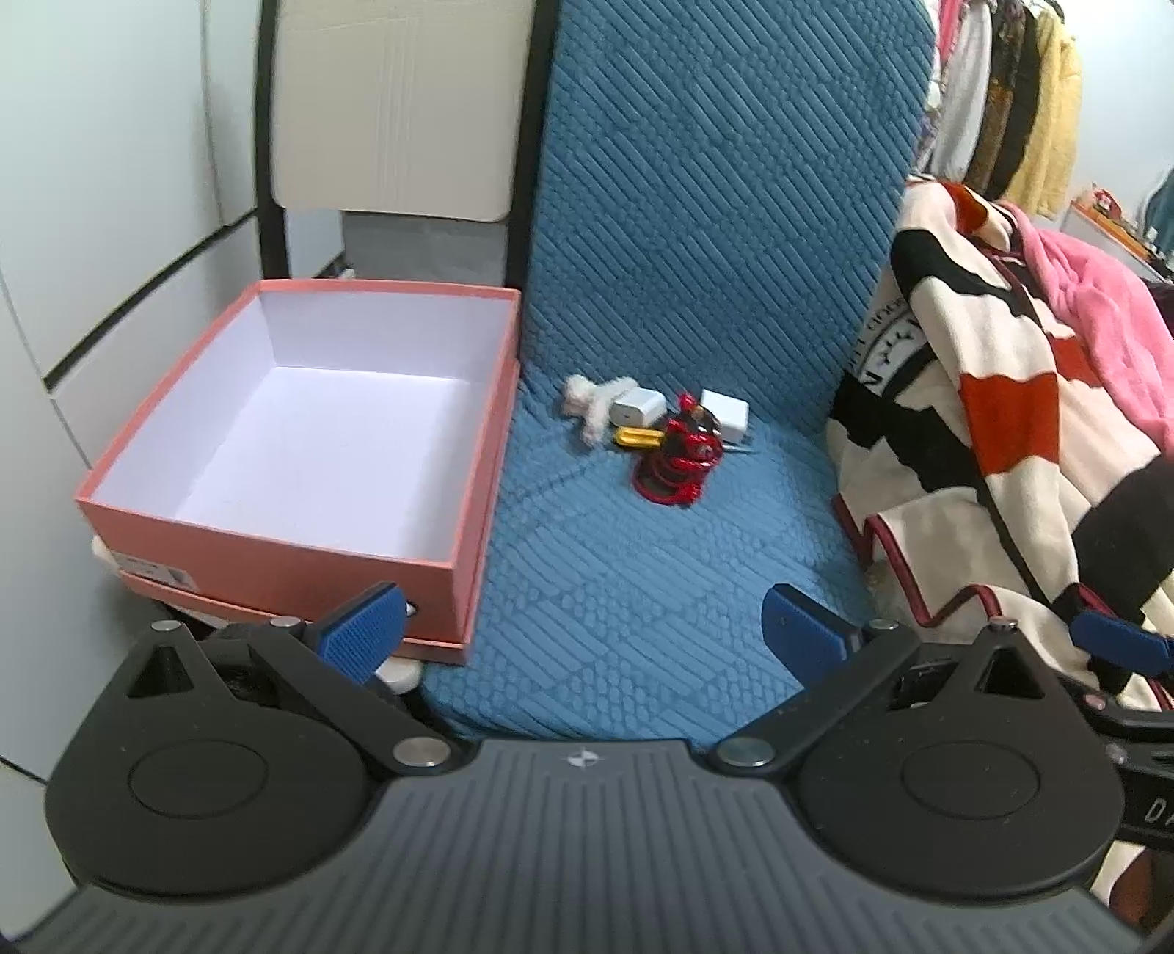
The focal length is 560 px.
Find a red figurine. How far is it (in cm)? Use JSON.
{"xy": [670, 475], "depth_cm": 52.7}
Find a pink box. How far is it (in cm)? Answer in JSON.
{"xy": [320, 452], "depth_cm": 52.7}
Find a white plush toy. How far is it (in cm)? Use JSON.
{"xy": [585, 398], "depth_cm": 59.3}
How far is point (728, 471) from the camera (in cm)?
58.5
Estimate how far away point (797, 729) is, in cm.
6.4
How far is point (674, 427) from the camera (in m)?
0.50
